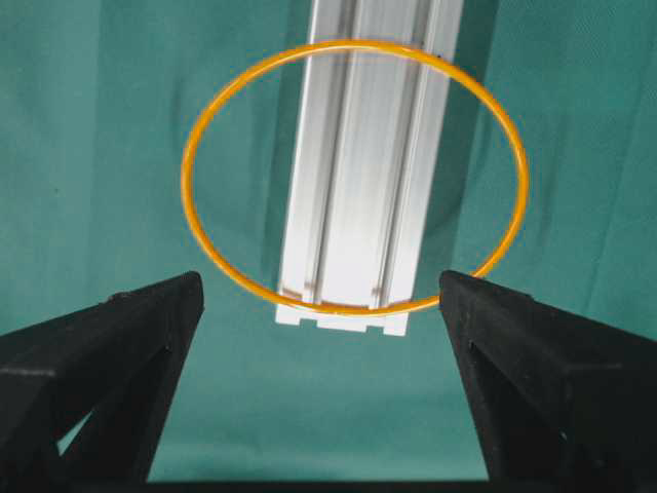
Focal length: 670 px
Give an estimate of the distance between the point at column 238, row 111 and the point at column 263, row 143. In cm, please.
Approximately 1.8 centimeters
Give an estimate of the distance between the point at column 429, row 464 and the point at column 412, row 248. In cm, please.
Approximately 15.7 centimeters
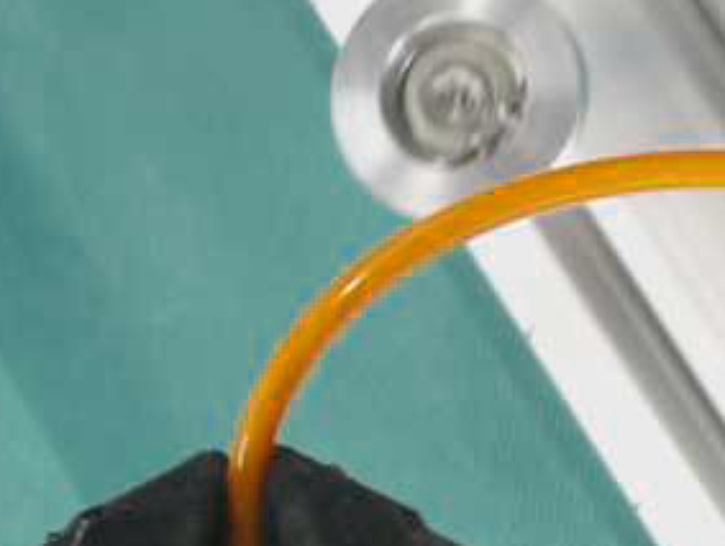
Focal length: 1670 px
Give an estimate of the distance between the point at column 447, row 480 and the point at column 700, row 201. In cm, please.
Approximately 6.8 centimeters
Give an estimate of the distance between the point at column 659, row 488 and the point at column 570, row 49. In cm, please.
Approximately 7.4 centimeters
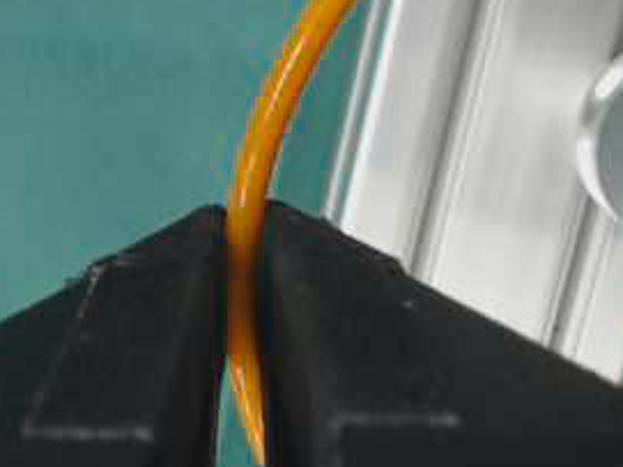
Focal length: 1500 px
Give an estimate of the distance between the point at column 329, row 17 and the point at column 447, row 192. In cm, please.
Approximately 12.3 centimeters
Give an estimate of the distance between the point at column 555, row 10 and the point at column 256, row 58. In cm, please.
Approximately 6.0 centimeters
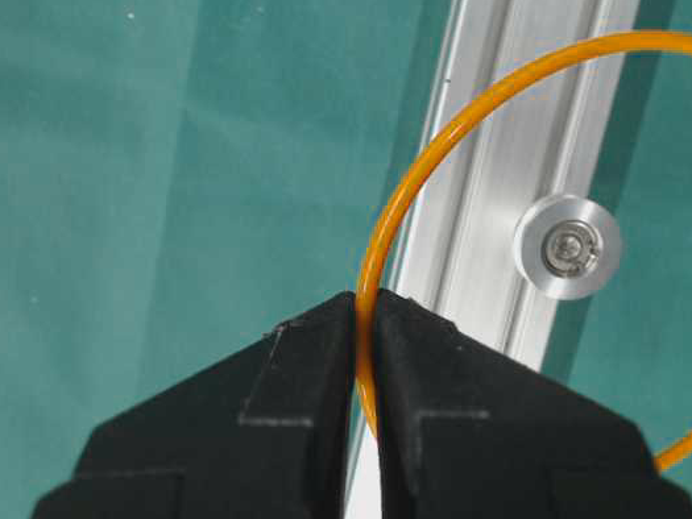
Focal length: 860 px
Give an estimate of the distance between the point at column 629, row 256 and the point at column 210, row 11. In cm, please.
Approximately 18.7 centimeters
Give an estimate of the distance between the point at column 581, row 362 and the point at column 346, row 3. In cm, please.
Approximately 17.2 centimeters
